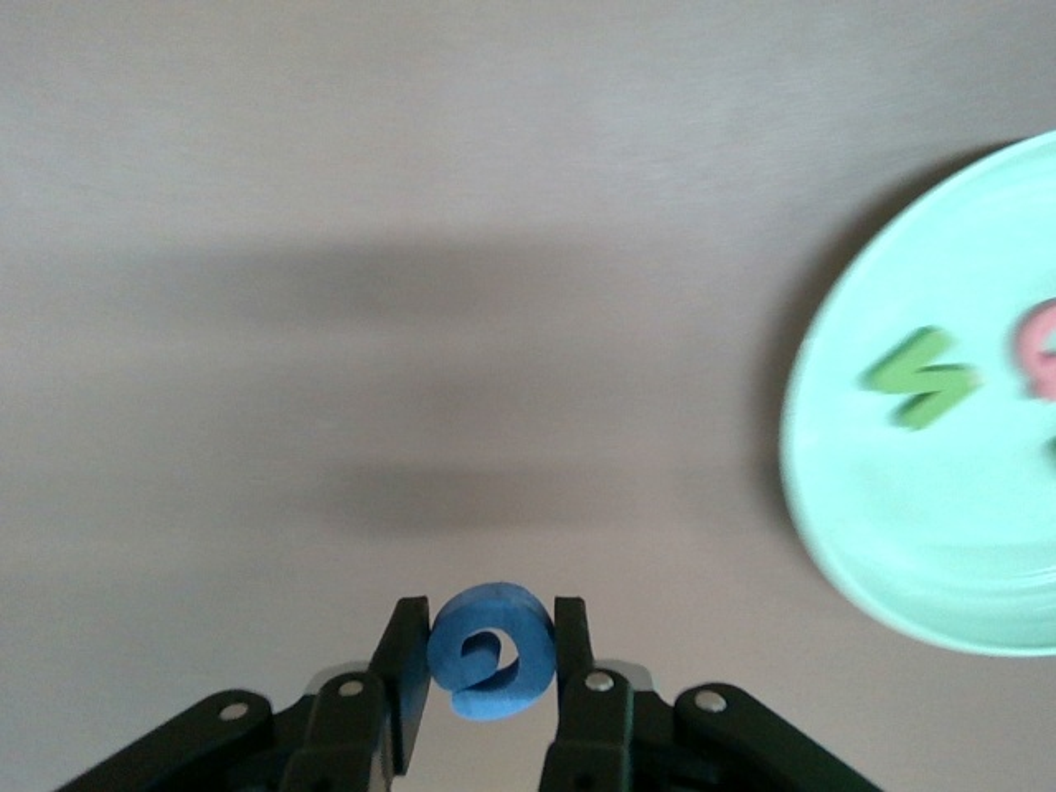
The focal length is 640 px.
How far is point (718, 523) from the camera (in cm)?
26.9
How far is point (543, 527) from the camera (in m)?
0.274
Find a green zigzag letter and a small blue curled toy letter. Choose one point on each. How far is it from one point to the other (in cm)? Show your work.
Green zigzag letter: at (918, 378), depth ≈ 23.7 cm
Small blue curled toy letter: at (490, 650), depth ≈ 15.0 cm
Difference across the image ≈ 16.8 cm
Depth difference = 23.7 - 15.0 = 8.7 cm
Straight-line distance = sqrt(difference across the image^2 + depth difference^2) = sqrt(16.8^2 + 8.7^2) = 18.9 cm
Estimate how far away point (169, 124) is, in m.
0.234
